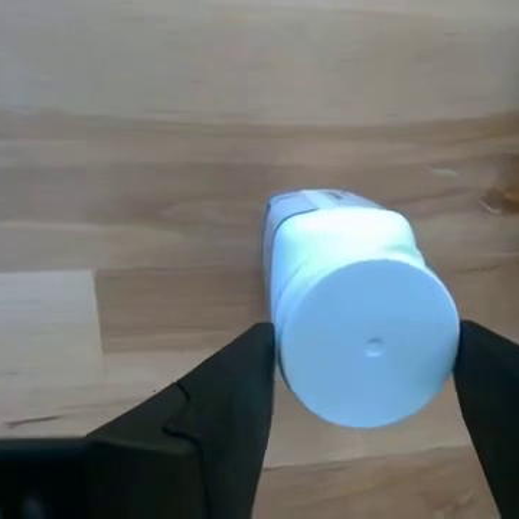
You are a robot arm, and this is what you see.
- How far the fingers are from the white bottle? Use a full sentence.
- Distance from the claw tips to the white bottle is estimated at 2 centimetres.
